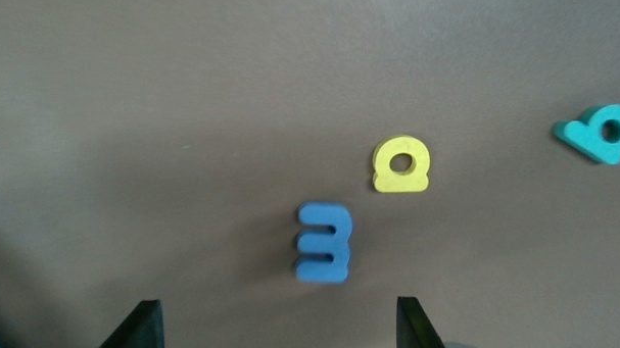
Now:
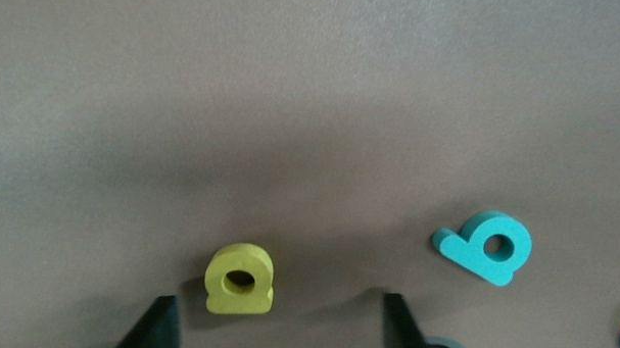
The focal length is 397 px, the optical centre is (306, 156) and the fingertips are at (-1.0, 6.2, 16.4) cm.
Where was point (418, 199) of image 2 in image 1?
[543, 93]
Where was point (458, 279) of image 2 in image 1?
[578, 160]
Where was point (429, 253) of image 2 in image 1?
[551, 141]
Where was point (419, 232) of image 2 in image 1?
[543, 122]
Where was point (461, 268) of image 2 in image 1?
[581, 150]
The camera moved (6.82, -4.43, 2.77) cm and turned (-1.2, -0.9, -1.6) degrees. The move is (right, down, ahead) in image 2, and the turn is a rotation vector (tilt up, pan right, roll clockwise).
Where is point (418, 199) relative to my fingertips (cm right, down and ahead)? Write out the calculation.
Same point in image 1: (543, 93)
Lens distortion: small
Corrected for the turn = (543, 93) rotated by (1.2, 0.9, 1.6) degrees = (554, 91)
Shift in x = 554 − 418 = 136 px
Pixels from centre = 554 − 306 = 248 px
Depth = (focal length × move right − pixels from centre × move ahead) / shift = (397 × 6.82 − 248 × 2.77) / 136 = (2707.54 − 686.96) / 136 = 2020.58 / 136 = 14.9 cm
Right of the camera = (x − centre x) × depth / focal length = (418 − 306) × 14.9 / 397 = 4.2 cm
Down from the camera = (y − centre y) × depth / focal length = (199 − 156) × 14.9 / 397 = 1.6 cm
Offset = (right, down, depth) − fingertips = (4.2, 1.6, 14.9) − (-1.0, 6.2, 16.4) = (5.2, -4.6, -1.5) cm
Between the fingers? no
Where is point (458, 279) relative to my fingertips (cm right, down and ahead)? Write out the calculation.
Same point in image 1: (578, 160)
Lens distortion: small
Corrected for the turn = (578, 160) rotated by (1.2, 0.9, 1.6) degrees = (587, 159)
Shift in x = 587 − 458 = 129 px
Pixels from centre = 587 − 306 = 281 px
Depth = (focal length × move right − pixels from centre × move ahead) / shift = (397 × 6.82 − 281 × 2.77) / 129 = (2707.54 − 778.37) / 129 = 1929.17 / 129 = 15.0 cm
Right of the camera = (x − centre x) × depth / focal length = (458 − 306) × 15.0 / 397 = 5.7 cm
Down from the camera = (y − centre y) × depth / focal length = (279 − 156) × 15.0 / 397 = 4.6 cm
Offset = (right, down, depth) − fingertips = (5.7, 4.6, 15.0) − (-1.0, 6.2, 16.4) = (6.7, -1.6, -1.4) cm
Between the fingers? no
